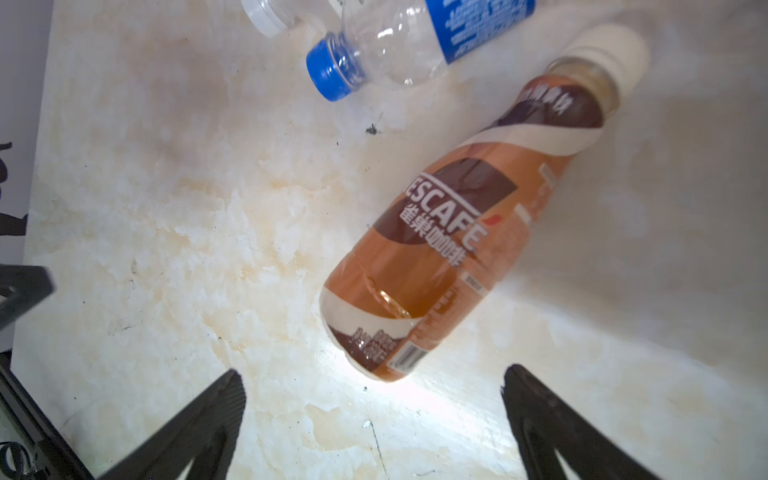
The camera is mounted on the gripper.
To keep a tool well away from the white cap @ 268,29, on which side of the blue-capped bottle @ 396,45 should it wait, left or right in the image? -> right
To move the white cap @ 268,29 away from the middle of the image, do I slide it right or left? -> left
